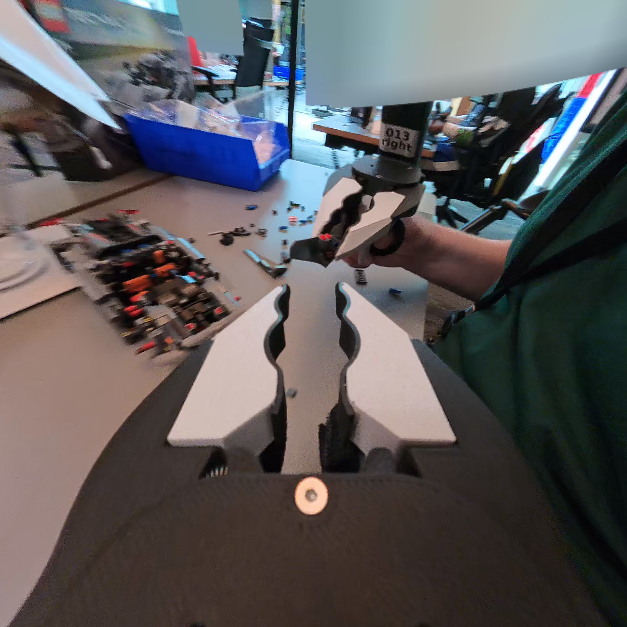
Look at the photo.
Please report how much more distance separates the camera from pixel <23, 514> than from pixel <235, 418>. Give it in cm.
Pixel <23, 514> is farther by 10.4 centimetres.

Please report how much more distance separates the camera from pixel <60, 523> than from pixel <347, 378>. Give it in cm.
Pixel <60, 523> is farther by 9.2 centimetres.

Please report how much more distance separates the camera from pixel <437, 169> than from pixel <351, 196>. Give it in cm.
Pixel <437, 169> is farther by 152.1 centimetres.

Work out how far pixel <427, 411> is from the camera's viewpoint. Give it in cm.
6.9 centimetres or so.

